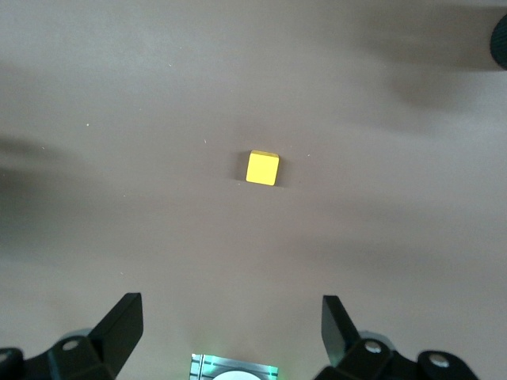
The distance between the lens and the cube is 52.5 centimetres.
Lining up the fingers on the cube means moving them 2.7 centimetres right and 5.8 centimetres up.
